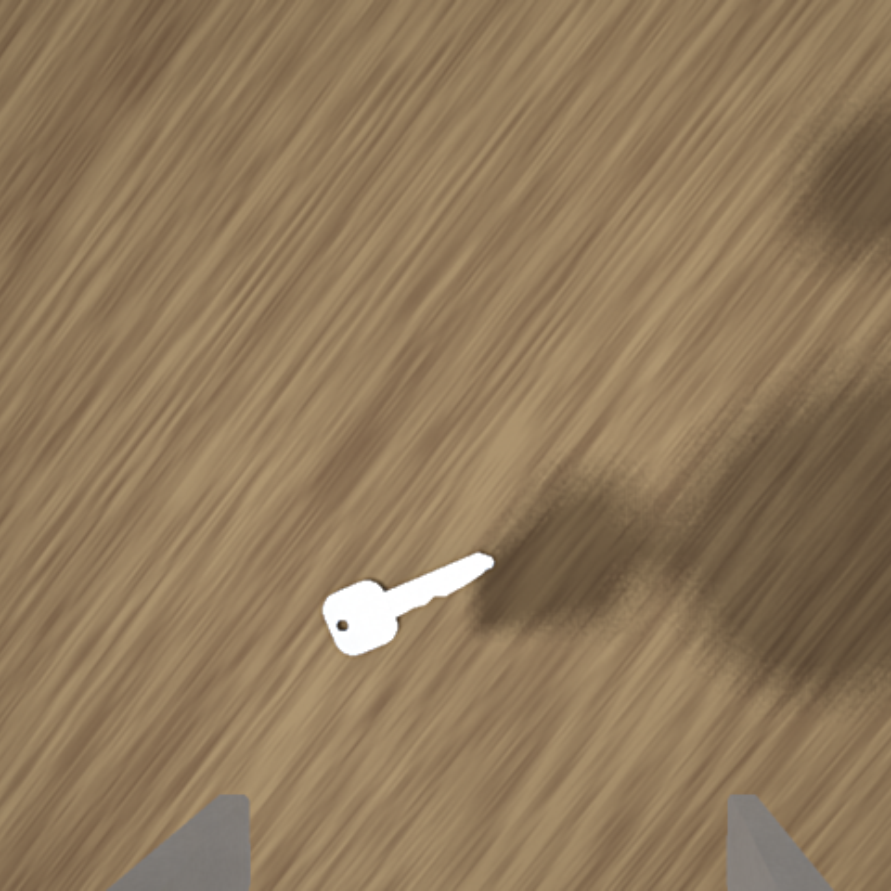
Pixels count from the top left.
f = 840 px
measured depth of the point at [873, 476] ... 0.238m
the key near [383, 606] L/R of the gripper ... Left
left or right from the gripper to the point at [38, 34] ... Left
